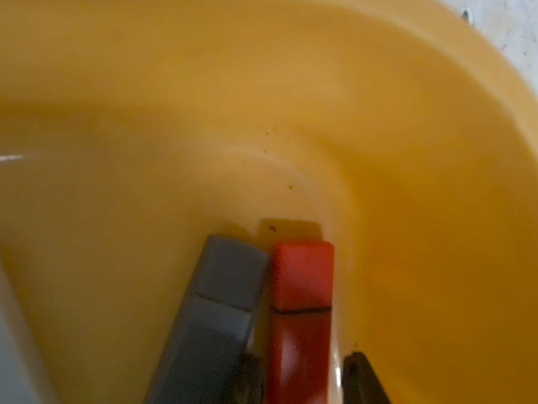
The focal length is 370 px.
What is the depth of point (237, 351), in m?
0.091
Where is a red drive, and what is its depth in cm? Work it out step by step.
Position in the image: (304, 261)
Edges: (269, 353), (329, 356)
Apparent size = sqrt((329 - 269)^2 + (356 - 353)^2) = 60 px
True size: about 1.6 cm
Distance = focal length * true size / apparent size = 370 * 1.6 / 60 = 9.9 cm
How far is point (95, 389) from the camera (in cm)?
8.9
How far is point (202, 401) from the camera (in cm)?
8.8
